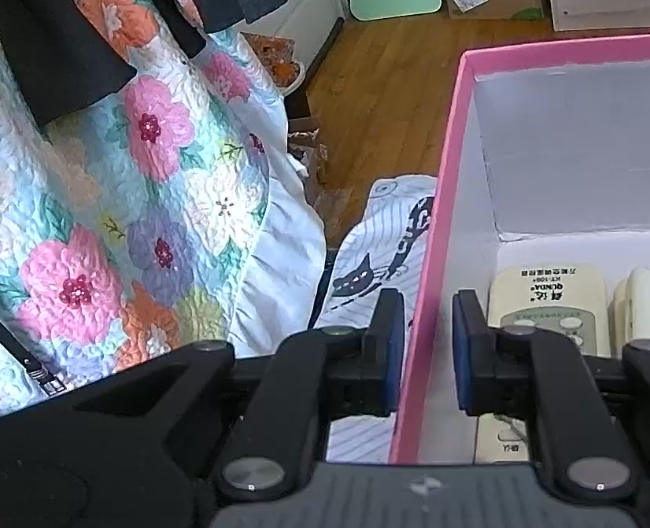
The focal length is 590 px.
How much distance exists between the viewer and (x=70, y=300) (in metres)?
0.700

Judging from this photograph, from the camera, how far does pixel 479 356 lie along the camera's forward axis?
0.103 metres

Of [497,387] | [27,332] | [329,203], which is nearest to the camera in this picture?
[497,387]

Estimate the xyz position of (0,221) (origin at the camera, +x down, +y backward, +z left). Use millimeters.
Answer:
(-33, -610, 381)

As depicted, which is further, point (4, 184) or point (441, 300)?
point (4, 184)

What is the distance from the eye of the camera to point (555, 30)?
5.757 feet

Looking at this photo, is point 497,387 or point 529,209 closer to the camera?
point 497,387

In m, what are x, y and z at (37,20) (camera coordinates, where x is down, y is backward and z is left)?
(-0.301, -0.671, 0.398)

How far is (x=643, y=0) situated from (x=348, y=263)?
5.851ft

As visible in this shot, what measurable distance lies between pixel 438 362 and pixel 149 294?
0.763 meters

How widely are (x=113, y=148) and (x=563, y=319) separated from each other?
2.526 ft

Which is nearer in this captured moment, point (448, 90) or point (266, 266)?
point (266, 266)

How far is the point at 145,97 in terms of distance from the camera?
892mm

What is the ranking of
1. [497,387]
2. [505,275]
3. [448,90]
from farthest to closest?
[448,90]
[505,275]
[497,387]

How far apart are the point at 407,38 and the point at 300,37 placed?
397 mm

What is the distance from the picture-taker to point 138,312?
2.620ft

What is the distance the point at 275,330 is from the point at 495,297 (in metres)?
0.854

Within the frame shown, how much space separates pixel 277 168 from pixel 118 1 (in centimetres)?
43.9

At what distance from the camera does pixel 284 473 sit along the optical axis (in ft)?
0.215

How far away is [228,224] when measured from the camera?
1.017 meters

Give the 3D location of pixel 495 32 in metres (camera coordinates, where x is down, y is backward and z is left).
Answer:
(-0.795, -1.857, -0.580)

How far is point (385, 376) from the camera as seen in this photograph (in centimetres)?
10.1

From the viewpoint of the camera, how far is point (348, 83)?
192.4cm
